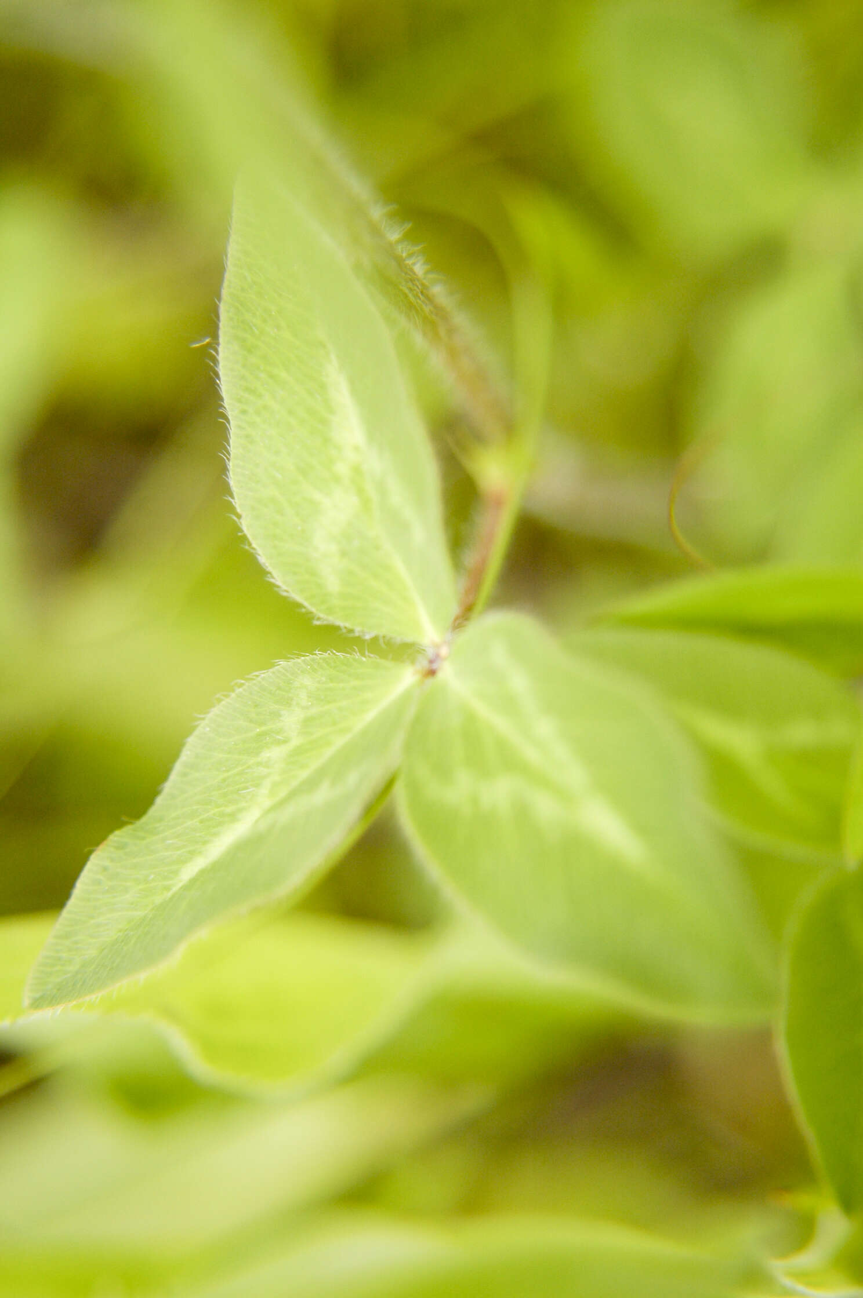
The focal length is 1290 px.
Q1. If I'm looking through this camera, how far away is the green leaflet at pixel <325, 431>? (Unit: mm) Leave out the unit.
A1. 80

Q2. Along whichever side is longest, how long is the green leaflet at pixel <325, 431>? (Unit: mm) Leave out the unit.
A2. 29

